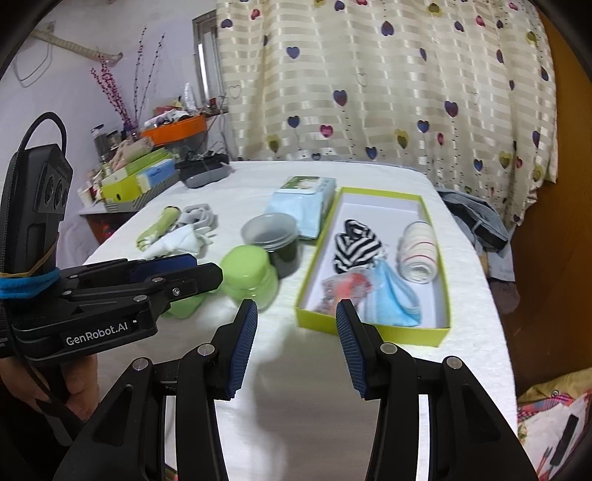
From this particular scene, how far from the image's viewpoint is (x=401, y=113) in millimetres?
631

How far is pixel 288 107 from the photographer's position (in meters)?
0.690

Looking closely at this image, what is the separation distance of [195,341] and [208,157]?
21.90 inches

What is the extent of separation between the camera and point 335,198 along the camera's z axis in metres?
0.374

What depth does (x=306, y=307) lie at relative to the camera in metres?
0.241

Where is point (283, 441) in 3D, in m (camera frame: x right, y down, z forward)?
(-0.008, 0.154, 0.133)

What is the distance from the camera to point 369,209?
396mm

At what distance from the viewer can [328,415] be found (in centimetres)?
14.9

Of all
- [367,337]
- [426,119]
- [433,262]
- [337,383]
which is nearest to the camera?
[367,337]

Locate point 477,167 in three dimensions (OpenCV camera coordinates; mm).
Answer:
(705, -312, 622)

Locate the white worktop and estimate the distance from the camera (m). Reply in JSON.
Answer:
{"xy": [296, 389], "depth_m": 0.172}

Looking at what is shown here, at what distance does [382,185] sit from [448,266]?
0.902 ft

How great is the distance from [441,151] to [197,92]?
3.497 ft

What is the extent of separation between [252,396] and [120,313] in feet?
0.475

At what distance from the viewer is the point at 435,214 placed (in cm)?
37.0

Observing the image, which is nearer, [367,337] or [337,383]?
[367,337]

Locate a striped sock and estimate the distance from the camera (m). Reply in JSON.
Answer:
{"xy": [355, 250], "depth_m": 0.264}

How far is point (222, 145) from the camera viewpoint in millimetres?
886

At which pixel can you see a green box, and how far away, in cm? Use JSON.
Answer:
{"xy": [412, 335], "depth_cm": 17.7}

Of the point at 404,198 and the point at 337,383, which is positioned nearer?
the point at 337,383
